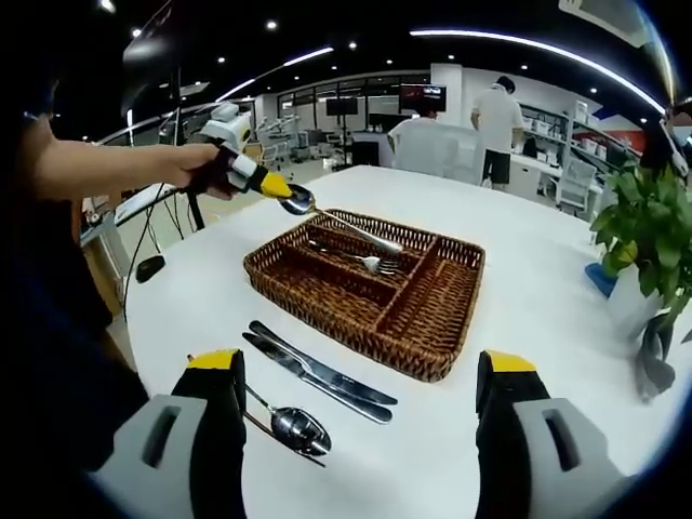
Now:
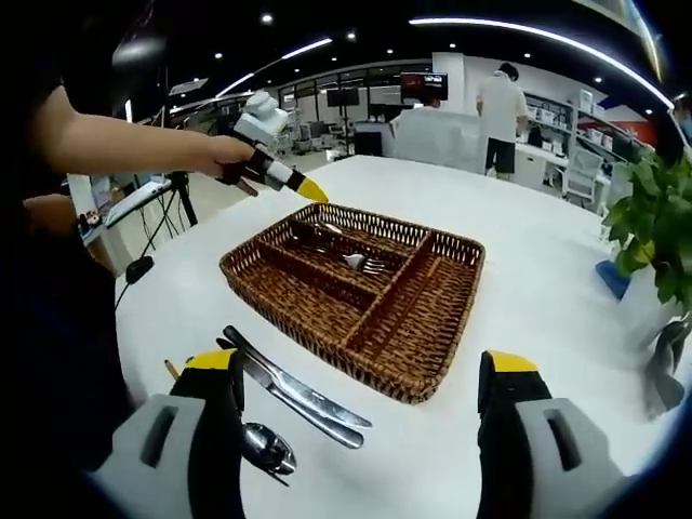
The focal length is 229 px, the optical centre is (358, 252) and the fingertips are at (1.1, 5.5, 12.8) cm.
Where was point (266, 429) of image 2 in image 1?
[299, 413]
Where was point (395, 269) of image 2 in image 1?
[408, 269]
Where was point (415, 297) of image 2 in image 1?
[426, 293]
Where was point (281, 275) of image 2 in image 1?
[302, 274]
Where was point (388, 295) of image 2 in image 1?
[406, 290]
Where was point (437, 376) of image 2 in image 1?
[454, 353]
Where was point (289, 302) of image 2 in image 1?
[313, 298]
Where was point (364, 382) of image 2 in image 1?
[389, 364]
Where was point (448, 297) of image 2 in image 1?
[454, 294]
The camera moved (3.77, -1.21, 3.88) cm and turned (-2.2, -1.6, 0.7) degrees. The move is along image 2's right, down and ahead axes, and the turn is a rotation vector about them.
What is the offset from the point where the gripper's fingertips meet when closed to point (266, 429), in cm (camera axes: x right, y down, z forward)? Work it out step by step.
Same point in image 1: (299, 413)
Lens distortion: too large to triangulate
Depth by eye ~ 16.1 cm
Right of the camera ~ -9.1 cm
Down from the camera ~ 17.6 cm
From the fingertips = (right, down, depth) - fingertips = (-9.1, 17.6, 16.1) - (1.1, 5.5, 12.8) = (-10.2, 12.1, 3.3) cm
Would closing now pinch that exact spot? no
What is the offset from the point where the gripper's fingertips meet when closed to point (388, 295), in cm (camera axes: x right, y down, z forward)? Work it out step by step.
Same point in image 1: (406, 290)
Lens distortion: small
Without the rotation = (406, 290) rotated by (2.2, 1.6, -0.7) degrees = (413, 281)
Shift in x = 413 - 388 = 25 px
Pixels from centre = 413 - 358 = 55 px
Depth = (focal length * move right - pixels from centre * move ahead) / shift = (229 * 3.77 - 55 * 3.88) / 25 = (863.33 - 213.4) / 25 = 649.93 / 25 = 26.0 cm
Right of the camera ~ 3.5 cm
Down from the camera ~ 5.1 cm
From the fingertips = (right, down, depth) - fingertips = (3.5, 5.1, 26.0) - (1.1, 5.5, 12.8) = (2.4, -0.4, 13.2) cm
Would closing now pinch that exact spot? no
